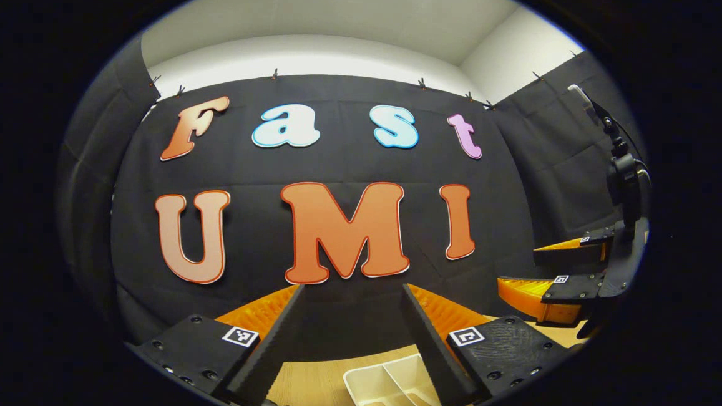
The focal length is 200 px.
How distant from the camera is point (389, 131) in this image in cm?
70.6

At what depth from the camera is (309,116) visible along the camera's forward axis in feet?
2.037

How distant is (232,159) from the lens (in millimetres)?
509

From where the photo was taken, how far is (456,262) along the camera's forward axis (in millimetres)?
648

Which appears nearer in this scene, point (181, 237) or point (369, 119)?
point (181, 237)

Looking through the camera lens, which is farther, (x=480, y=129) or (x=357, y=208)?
(x=480, y=129)

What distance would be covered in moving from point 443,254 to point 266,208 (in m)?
0.596

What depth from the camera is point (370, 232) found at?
1.894ft

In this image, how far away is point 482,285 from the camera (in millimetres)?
664

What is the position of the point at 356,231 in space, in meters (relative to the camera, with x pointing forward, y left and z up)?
(0.566, 0.014, -0.094)

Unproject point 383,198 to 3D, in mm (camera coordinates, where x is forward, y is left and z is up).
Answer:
(615, -70, 15)

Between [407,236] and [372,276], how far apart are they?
0.590ft

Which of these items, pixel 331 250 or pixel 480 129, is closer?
pixel 331 250

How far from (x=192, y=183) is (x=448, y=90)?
1429 mm

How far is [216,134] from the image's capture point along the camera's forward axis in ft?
1.657

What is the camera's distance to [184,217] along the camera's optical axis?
0.423m

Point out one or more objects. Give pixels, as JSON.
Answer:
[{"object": "wooden table", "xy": [309, 385]}, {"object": "white divided rack", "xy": [384, 390]}, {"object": "cable", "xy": [643, 171]}]

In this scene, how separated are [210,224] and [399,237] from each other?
1.859 ft
